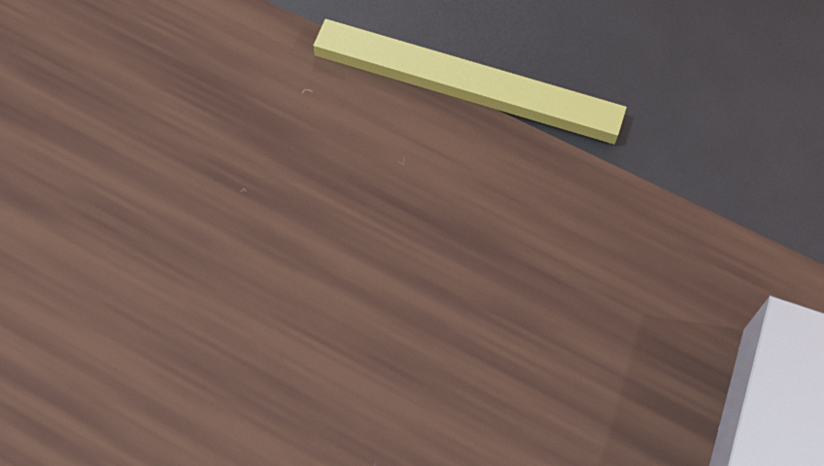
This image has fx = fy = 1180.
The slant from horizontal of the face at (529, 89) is 0°.
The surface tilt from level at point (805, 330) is 0°.
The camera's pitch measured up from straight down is 26°.
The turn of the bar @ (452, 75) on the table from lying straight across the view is 19°.
